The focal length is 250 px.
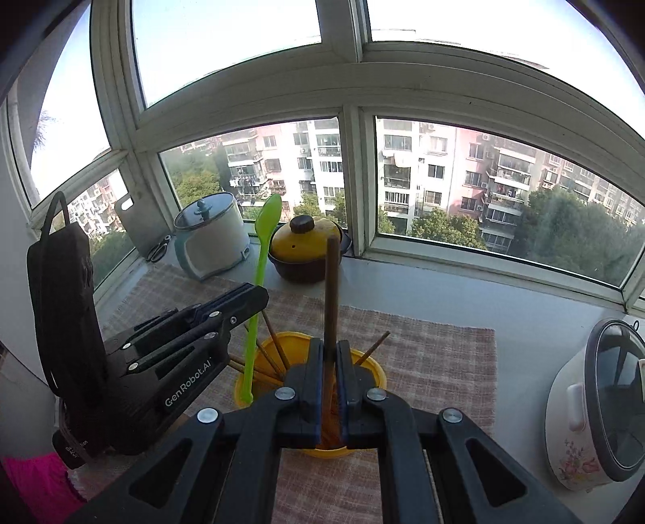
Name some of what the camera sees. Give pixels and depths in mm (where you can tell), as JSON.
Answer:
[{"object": "cutting board", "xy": [133, 225], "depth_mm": 642}, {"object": "flowered rice cooker", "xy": [596, 407]}, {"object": "brown wooden stick", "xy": [332, 277], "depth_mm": 108}]

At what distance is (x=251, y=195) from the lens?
637mm

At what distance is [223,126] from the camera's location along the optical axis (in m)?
0.456

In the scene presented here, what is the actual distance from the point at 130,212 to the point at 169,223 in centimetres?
17.1

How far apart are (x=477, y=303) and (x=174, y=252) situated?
33.48 inches

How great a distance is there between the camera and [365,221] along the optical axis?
530 mm

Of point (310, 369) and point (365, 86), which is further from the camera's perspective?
point (365, 86)

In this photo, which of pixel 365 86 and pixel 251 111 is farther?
pixel 251 111

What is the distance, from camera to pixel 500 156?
34.2 cm

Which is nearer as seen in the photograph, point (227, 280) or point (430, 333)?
point (430, 333)

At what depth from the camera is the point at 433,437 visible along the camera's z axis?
62 millimetres

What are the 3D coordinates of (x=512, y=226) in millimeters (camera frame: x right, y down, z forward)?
(417, -121, 426)

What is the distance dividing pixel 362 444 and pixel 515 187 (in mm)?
539

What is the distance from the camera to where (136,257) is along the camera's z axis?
2.288 feet

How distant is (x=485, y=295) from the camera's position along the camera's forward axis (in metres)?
0.448

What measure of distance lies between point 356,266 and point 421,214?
0.619ft

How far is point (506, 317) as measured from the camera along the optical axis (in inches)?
15.68

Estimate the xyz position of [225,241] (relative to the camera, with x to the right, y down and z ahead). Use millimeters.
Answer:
(-232, -91, 544)
